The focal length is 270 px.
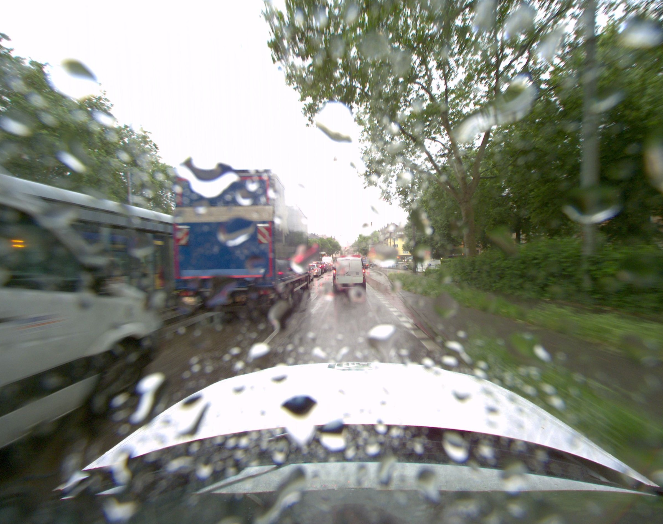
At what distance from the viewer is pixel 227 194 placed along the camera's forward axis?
694cm

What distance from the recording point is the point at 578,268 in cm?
737

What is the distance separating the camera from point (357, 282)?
44.4ft

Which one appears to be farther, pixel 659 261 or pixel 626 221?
pixel 626 221

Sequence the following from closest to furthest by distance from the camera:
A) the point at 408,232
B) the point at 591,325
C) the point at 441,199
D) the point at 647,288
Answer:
the point at 591,325
the point at 647,288
the point at 441,199
the point at 408,232

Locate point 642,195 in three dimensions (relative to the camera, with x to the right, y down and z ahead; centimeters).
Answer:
(1646, -347, 1333)

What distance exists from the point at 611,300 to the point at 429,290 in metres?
5.71

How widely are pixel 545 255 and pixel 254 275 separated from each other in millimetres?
9379

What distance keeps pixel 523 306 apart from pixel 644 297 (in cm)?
242

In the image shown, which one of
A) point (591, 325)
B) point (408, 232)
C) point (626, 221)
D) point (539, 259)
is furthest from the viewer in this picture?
point (408, 232)

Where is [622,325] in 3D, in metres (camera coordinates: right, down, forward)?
(4.76, 1.03, 4.15)

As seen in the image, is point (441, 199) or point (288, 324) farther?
point (441, 199)

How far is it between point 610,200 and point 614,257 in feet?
49.2

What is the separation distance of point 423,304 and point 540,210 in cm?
1633

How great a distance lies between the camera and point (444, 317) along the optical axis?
22.2ft

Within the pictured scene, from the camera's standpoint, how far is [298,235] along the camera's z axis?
6987 mm

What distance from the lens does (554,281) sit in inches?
335

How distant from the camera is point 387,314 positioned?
7.50 m

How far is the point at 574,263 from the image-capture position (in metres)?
7.57

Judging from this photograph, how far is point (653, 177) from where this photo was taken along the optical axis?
13.3 meters

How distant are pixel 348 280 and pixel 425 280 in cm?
401

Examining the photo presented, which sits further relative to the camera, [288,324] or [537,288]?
[537,288]

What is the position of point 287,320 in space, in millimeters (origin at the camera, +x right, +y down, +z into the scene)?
(-1147, 1512, 7131)
